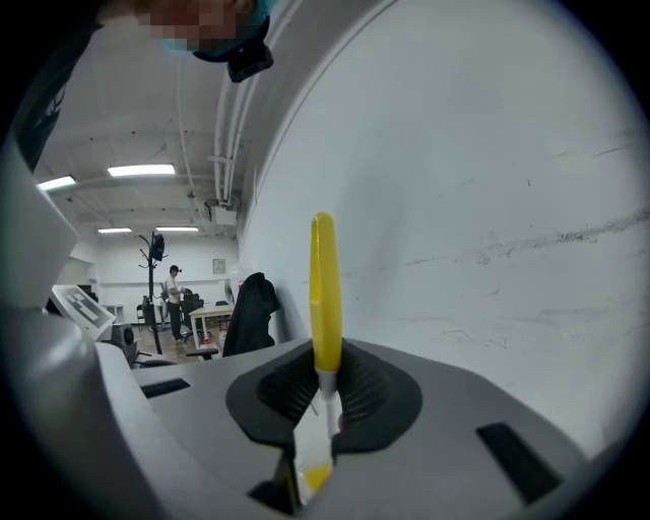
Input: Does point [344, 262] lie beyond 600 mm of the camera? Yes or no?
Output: no
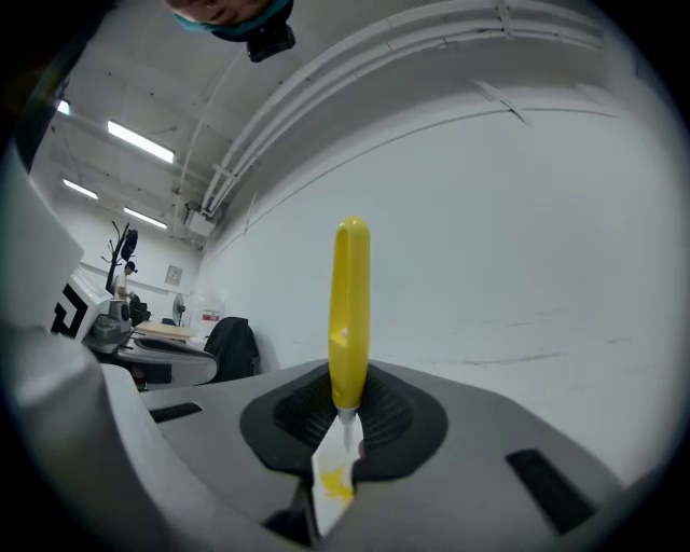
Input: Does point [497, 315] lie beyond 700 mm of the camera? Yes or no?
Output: no
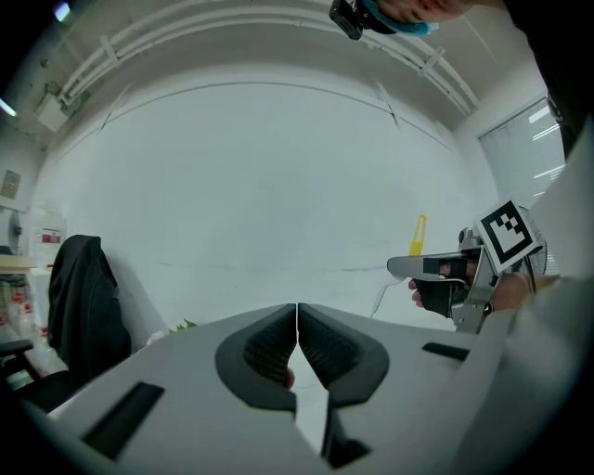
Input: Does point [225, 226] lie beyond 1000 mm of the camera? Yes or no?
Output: no
